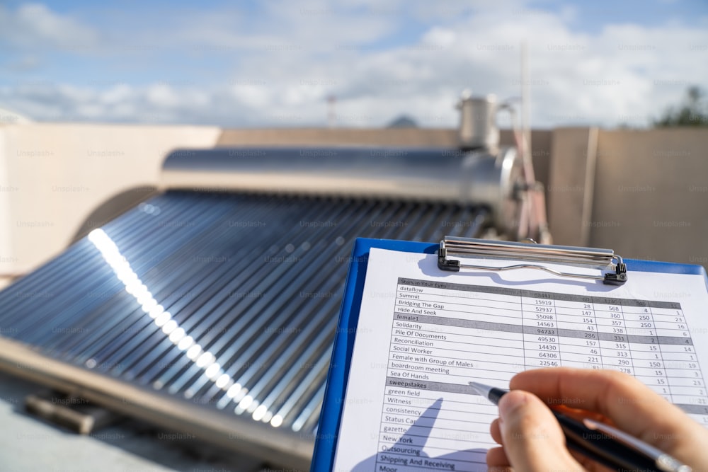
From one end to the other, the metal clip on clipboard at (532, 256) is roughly 118 mm.
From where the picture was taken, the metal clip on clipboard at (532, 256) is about 502 mm away.
